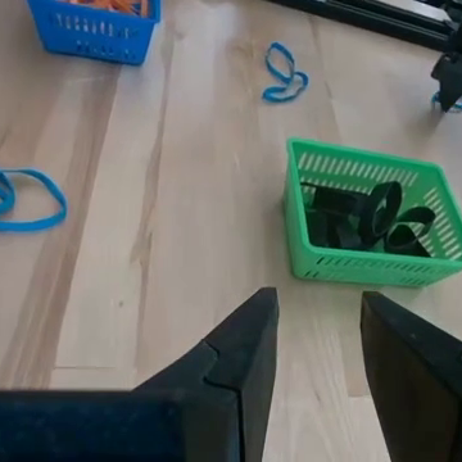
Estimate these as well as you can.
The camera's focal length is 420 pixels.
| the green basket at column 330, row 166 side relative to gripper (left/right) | Right |
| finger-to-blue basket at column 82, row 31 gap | 38.8 cm |
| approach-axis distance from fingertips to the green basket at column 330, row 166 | 26.5 cm |
